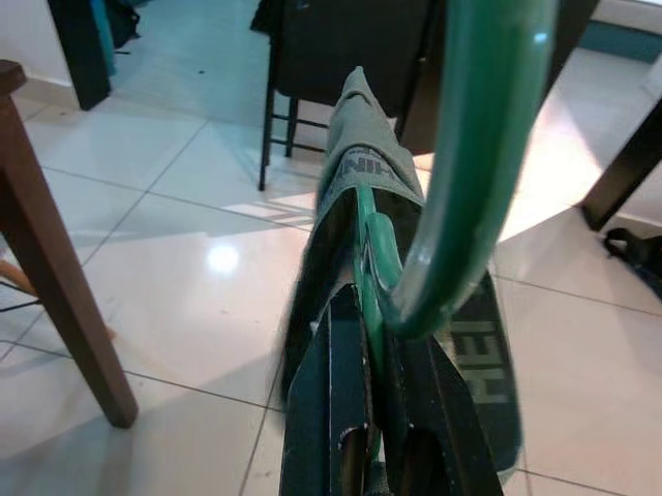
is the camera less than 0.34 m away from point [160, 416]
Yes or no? no
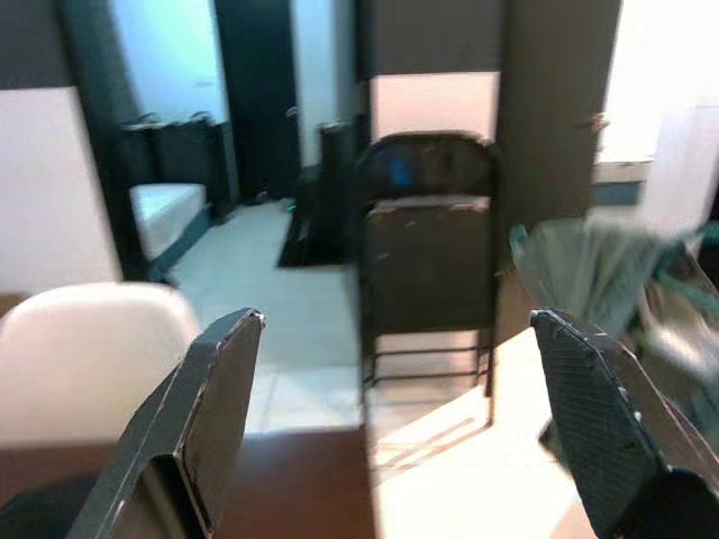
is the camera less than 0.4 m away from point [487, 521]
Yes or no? no
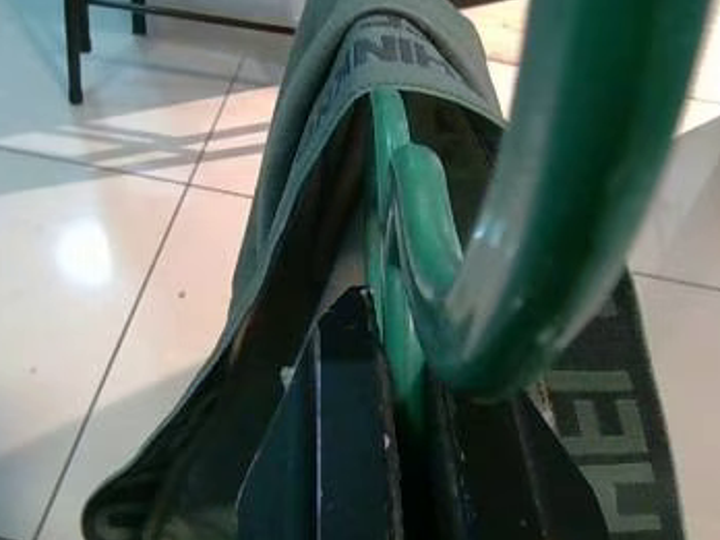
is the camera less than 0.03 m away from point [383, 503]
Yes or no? no
